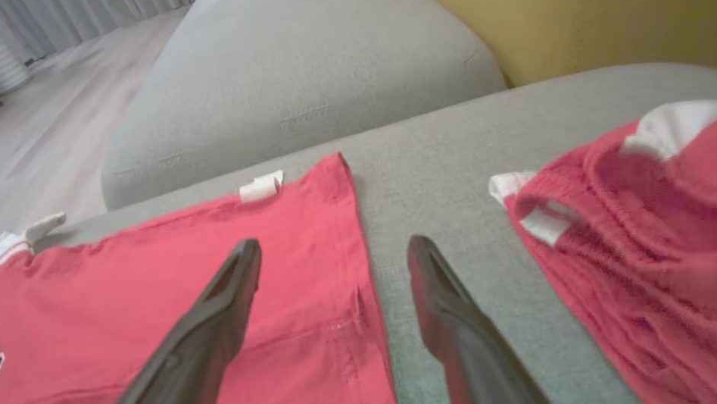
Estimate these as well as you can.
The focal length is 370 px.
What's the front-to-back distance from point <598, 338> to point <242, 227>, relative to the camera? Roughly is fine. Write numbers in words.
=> nine centimetres
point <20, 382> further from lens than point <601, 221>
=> yes
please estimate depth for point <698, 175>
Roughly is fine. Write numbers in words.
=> sixteen centimetres
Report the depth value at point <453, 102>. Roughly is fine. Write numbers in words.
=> forty-five centimetres
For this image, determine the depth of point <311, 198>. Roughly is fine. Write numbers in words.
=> twenty-four centimetres
